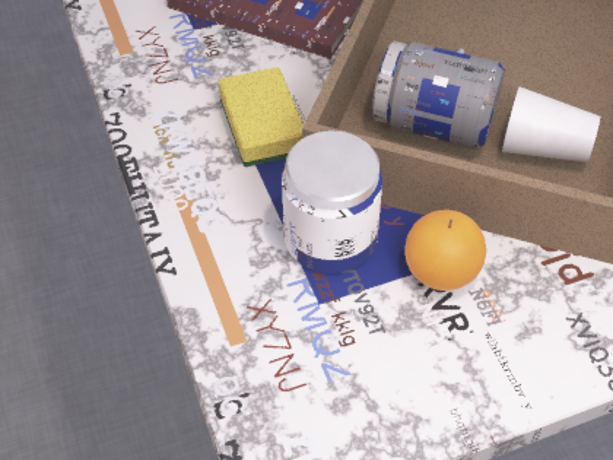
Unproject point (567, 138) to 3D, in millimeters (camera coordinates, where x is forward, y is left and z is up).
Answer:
(886, -244, 86)

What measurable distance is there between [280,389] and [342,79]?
12.24 inches

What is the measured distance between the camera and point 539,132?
88.8cm

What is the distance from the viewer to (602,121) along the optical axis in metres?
0.964

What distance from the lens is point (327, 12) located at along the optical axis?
3.432ft

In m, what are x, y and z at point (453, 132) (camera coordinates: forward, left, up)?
(0.899, -0.139, 0.093)

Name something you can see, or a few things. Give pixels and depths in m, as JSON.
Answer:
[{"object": "jar", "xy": [332, 200], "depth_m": 0.774}, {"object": "cup", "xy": [549, 129], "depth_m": 0.886}]

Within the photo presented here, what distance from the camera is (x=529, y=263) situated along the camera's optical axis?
85.9 centimetres

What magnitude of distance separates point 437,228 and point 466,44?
31.4cm

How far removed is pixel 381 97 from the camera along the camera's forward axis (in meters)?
0.904

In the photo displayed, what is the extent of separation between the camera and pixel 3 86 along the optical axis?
1.942m

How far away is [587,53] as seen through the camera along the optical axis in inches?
40.45

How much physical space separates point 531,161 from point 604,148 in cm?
7.8

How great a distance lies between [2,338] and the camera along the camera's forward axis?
1.584m
